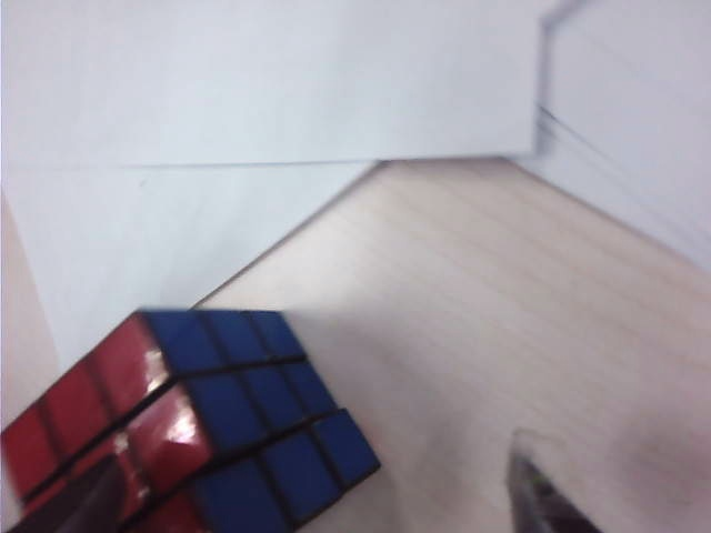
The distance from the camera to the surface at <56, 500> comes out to 8.1 centimetres.
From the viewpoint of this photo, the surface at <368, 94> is 15.0 centimetres away.
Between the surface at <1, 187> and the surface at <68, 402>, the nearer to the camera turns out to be the surface at <68, 402>.
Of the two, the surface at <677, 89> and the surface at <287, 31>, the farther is the surface at <287, 31>.
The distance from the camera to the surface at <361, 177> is 15.1 centimetres.
